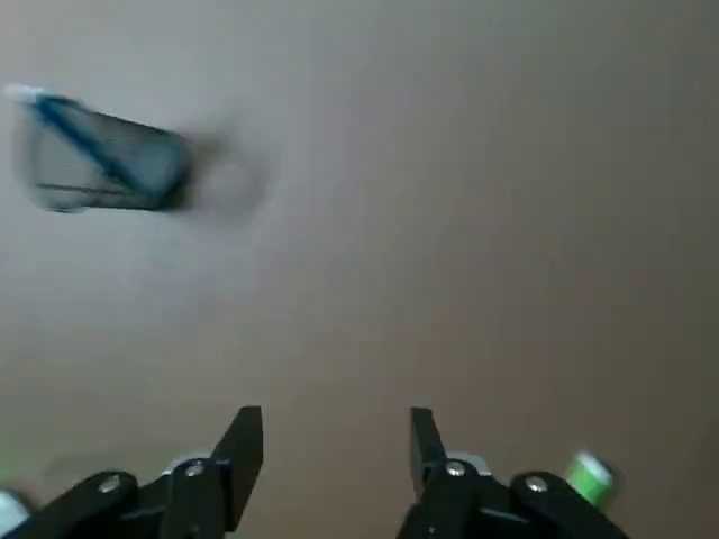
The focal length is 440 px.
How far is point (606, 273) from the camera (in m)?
0.299
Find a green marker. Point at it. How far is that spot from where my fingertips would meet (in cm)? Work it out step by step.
Where the fingertips would meet: at (337, 423), depth: about 15.6 cm
Green marker: at (588, 476), depth: about 31.7 cm
Forward = object depth - fingertip depth = 31.7 - 15.6 = 16.1 cm
Right of the fingertips: about 17.5 cm
Down from the fingertips: about 9.6 cm
Total distance = sqrt(forward^2 + right^2 + down^2) = sqrt(16.1^2 + 17.5^2 + 9.6^2) = 25.6 cm
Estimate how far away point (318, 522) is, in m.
0.397
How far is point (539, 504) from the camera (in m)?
0.091
